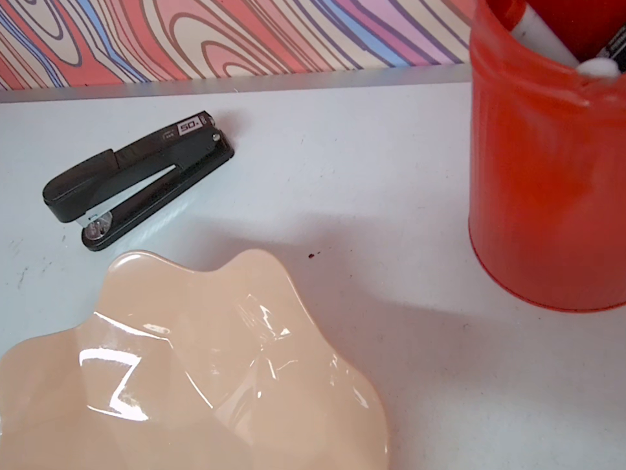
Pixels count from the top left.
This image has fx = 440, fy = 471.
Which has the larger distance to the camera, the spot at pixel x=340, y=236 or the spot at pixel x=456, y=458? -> The spot at pixel x=340, y=236.
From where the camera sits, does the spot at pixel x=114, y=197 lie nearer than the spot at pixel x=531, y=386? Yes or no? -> No.
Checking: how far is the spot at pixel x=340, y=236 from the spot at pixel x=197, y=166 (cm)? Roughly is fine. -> 15 cm.
